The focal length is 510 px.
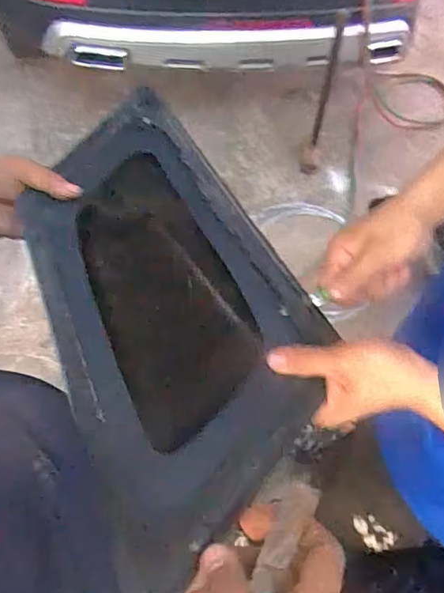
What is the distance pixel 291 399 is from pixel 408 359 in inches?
4.07

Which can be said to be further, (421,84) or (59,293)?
(421,84)

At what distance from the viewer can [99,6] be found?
151.3cm

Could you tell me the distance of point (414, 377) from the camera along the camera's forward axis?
42.7cm

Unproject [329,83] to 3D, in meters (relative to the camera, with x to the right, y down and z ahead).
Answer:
(0.416, -0.832, 1.921)

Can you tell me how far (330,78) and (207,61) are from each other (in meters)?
0.540

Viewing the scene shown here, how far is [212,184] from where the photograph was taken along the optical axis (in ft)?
1.932

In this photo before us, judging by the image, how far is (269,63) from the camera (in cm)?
174.4

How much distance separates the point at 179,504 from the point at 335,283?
9.61 inches

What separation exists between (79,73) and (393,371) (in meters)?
2.196

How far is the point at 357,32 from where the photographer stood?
175.4cm

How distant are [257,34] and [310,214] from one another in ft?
2.142

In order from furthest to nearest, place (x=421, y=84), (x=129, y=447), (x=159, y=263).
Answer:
(x=421, y=84) → (x=159, y=263) → (x=129, y=447)

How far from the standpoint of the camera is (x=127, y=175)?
22.83 inches

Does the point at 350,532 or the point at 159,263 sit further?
the point at 350,532

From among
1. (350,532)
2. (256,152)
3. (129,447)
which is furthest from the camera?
(256,152)

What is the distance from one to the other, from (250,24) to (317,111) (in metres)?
0.479

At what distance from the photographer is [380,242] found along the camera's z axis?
1.603 ft

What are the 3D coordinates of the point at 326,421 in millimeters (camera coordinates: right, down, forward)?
(90, 105, 443)

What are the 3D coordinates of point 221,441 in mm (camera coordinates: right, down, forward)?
(0, 115, 417)

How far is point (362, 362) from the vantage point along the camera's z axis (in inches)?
16.93

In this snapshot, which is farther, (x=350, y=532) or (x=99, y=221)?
(x=350, y=532)

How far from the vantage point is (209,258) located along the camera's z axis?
535mm
